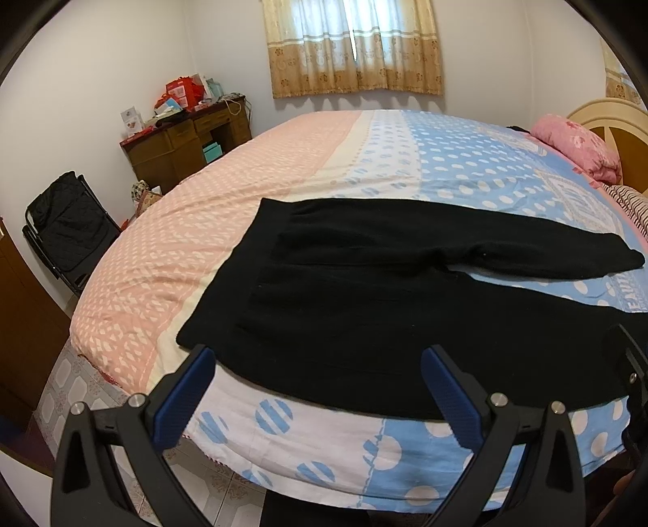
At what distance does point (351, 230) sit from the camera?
1.047 ft

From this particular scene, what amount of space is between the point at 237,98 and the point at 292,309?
97.49 inches

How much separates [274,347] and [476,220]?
0.342m

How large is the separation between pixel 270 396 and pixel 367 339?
0.311 feet

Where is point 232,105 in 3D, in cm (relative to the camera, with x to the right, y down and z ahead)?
(-78.1, -159.6, 180.6)

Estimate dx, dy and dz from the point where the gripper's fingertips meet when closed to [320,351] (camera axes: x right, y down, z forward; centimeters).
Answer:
(0.4, 2.8, 7.2)

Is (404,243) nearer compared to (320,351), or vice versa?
(320,351)

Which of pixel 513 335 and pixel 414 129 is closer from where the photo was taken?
pixel 513 335

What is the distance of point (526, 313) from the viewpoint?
0.620 feet

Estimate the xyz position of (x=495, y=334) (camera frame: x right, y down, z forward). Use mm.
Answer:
(170, 54, 187)

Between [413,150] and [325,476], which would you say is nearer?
[325,476]

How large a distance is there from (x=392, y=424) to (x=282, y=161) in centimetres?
60.1

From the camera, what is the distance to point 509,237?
285 mm

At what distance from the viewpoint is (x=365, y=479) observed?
0.140 m

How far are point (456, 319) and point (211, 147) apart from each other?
7.373ft

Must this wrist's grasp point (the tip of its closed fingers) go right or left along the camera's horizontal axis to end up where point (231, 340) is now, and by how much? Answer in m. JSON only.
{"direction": "left", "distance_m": 0.078}

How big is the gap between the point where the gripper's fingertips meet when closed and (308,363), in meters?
0.076

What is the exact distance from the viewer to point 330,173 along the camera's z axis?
482 mm

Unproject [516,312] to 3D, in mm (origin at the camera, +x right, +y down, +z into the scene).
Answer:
(206, 37, 193)

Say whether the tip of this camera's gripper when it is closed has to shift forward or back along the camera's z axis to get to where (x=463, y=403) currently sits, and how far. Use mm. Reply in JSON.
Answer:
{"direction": "back", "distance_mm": 66}

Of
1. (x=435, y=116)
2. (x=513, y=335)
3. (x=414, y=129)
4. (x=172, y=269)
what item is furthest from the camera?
(x=435, y=116)

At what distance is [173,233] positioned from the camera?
369 mm

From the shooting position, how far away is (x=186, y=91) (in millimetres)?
1544

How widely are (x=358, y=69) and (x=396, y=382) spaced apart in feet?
7.625

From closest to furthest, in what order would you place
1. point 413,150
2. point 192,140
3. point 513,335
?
point 513,335, point 413,150, point 192,140

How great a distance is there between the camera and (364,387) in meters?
0.181

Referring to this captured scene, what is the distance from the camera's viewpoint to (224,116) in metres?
1.777
